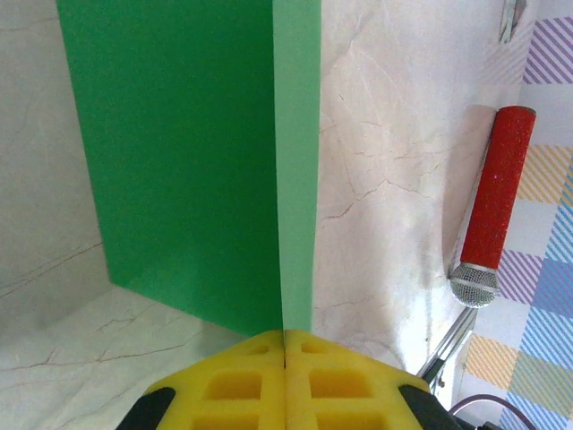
From where the picture was taken, point (463, 373) is about 0.682 m away.
The camera is separated from point (521, 155) by 0.389 m.
The distance from the camera to point (175, 178) is 0.084 m.
Of the two, point (62, 280) and point (475, 380), the farther is point (475, 380).
